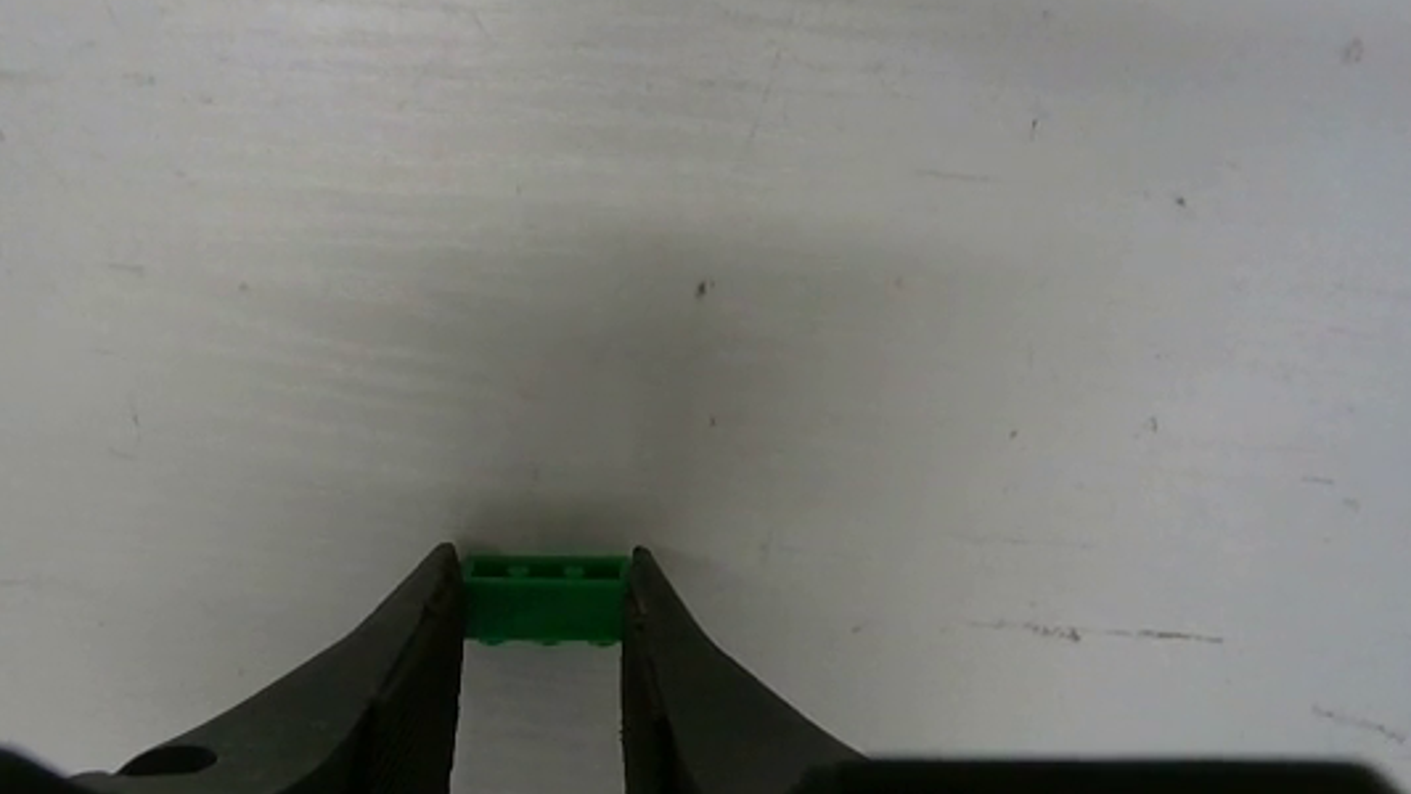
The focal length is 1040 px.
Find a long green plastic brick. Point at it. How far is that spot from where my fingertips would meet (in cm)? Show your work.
Where the fingertips would meet: at (544, 576), depth: about 14.9 cm
Long green plastic brick: at (549, 602), depth: about 14.3 cm
Ahead = object depth - fingertip depth = 14.3 - 14.9 = -0.6 cm
Right of the fingertips: about 0.1 cm
Down from the fingertips: about 0.3 cm
Distance = sqrt(ahead^2 + right^2 + down^2) = sqrt((-0.6)^2 + 0.1^2 + 0.3^2) = 0.7 cm
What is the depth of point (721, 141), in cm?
12.9
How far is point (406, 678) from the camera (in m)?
0.098
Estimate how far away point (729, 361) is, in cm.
13.9
